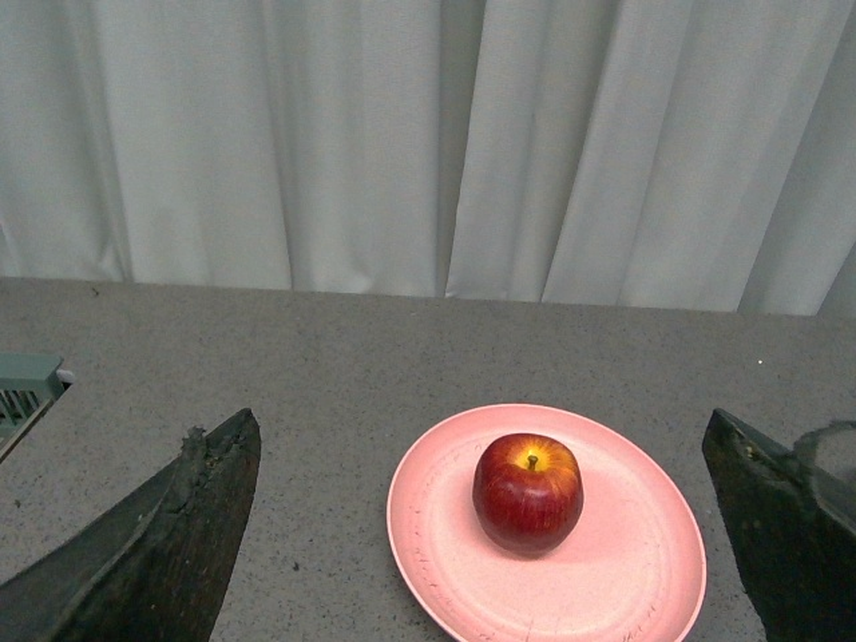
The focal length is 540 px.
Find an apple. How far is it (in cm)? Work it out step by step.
Pixel: (527, 491)
Opposite edges: (528, 434), (528, 551)
Size in the image = 551 - 434 = 117 px
True size: about 7.9 cm
Depth = focal length * true size / size in the image = 540 * 7.9 / 117 = 36.5 cm
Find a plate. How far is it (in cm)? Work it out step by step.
Pixel: (629, 563)
Opposite edges: (387, 522), (696, 522)
Size in the image = 696 - 387 = 309 px
True size: about 22.6 cm
Depth = focal length * true size / size in the image = 540 * 22.6 / 309 = 39.5 cm
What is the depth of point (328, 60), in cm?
55.0
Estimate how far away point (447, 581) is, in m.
0.363
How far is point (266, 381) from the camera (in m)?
0.541
